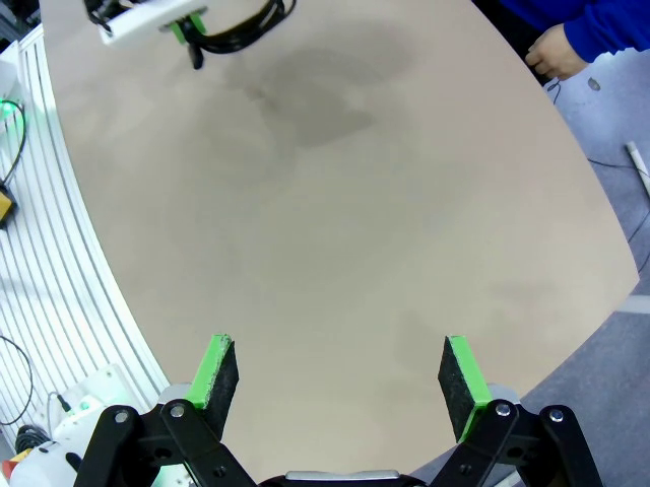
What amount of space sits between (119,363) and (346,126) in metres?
0.500

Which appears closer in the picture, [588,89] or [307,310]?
[307,310]

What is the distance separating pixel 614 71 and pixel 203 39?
85.17 inches

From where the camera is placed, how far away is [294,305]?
1.263ft

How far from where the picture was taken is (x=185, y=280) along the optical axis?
15.16 inches

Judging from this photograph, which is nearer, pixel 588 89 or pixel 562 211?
pixel 562 211

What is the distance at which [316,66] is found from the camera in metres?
0.407

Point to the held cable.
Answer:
[245, 30]

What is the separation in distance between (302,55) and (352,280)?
28.0 cm

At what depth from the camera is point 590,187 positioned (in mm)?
402

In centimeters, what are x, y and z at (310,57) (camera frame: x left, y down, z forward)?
(2.0, -23.9, 40.8)

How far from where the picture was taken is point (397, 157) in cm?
39.9

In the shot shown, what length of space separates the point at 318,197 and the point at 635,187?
1.808 meters

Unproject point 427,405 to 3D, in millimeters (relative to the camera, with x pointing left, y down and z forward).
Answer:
(-112, 172, 378)

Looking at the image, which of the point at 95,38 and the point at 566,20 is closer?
the point at 95,38

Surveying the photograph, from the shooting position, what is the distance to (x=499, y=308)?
0.388 meters

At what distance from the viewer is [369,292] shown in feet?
1.270

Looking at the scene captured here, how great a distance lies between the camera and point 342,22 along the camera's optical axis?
0.413 metres
